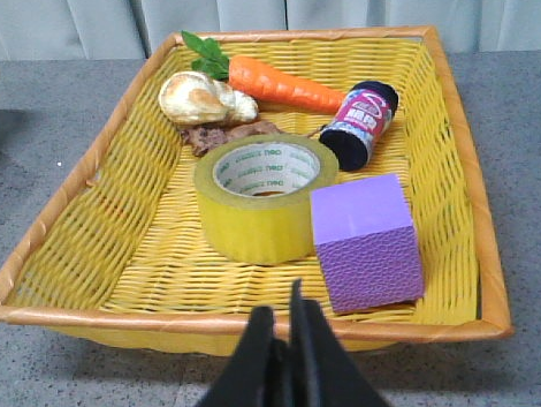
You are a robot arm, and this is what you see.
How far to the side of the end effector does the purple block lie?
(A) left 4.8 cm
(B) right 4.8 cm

B

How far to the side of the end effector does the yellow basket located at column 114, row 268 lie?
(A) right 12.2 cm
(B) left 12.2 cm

B

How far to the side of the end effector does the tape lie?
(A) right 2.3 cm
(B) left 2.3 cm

B

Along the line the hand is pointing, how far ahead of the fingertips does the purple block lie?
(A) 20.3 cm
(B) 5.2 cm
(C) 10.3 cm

A

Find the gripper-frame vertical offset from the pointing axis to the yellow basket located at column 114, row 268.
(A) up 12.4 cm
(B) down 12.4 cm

B

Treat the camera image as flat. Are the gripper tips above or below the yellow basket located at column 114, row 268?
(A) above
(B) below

B

